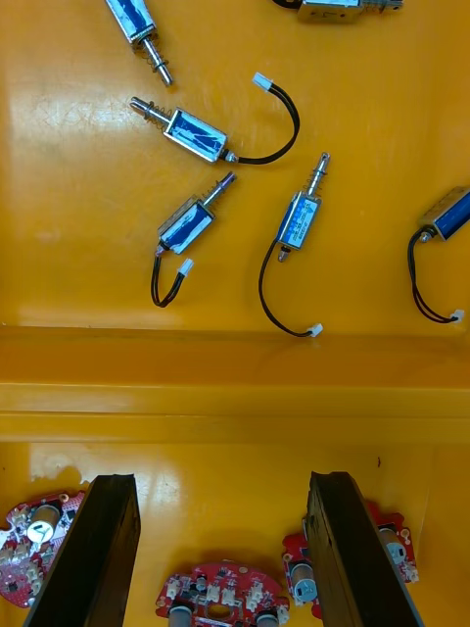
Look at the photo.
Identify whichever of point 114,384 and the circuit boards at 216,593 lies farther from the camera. the circuit boards at 216,593
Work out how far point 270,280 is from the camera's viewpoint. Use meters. 0.228 meters
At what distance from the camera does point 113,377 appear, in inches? 7.0 inches
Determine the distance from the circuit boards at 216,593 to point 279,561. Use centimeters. 4.9 centimeters
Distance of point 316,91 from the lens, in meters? 0.205 meters
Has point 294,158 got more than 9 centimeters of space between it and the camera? yes
